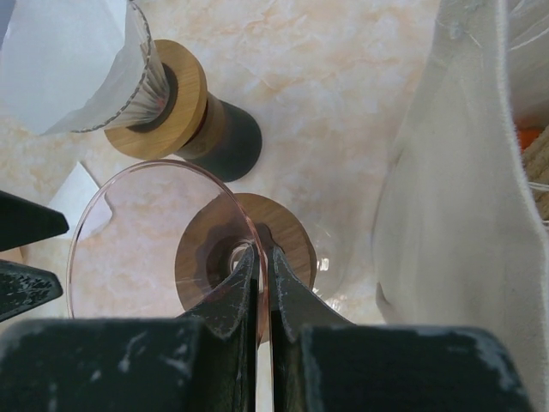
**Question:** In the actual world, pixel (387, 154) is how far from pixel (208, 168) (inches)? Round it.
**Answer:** Close to 7 in.

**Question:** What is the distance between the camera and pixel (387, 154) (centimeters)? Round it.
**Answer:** It's 34 cm away.

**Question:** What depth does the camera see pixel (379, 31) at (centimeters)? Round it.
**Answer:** About 36 cm from the camera.

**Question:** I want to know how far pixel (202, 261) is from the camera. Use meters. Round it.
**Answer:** It's 0.21 m away.

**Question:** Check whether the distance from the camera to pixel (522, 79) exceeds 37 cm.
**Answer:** No

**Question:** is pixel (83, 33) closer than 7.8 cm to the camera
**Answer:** No

